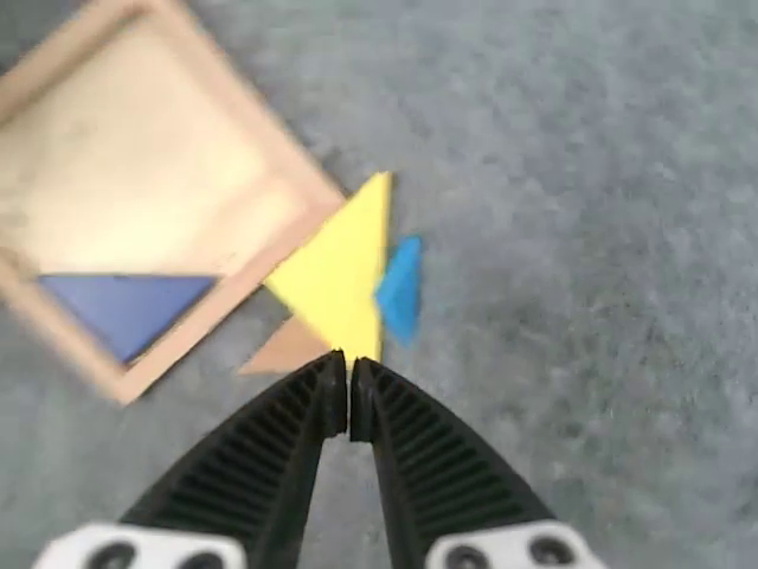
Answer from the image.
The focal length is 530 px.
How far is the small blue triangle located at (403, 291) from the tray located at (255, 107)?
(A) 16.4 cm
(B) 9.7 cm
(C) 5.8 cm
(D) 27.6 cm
B
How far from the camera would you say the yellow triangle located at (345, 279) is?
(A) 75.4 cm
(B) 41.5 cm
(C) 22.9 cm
C
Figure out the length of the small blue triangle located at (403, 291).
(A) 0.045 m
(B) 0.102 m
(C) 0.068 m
A
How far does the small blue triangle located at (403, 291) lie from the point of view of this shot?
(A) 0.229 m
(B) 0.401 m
A
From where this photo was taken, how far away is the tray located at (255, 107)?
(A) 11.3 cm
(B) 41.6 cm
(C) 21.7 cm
C
